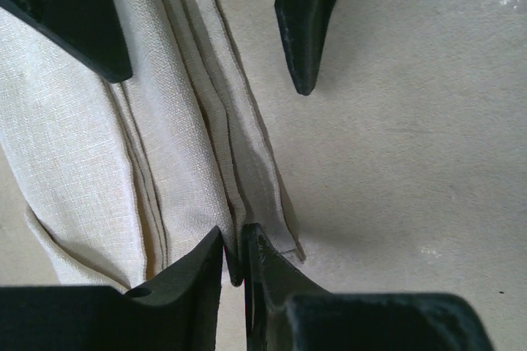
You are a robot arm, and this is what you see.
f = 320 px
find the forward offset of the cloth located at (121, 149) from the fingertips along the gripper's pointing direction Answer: 1.6 in
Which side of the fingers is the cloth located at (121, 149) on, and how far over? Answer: 2.4 in left
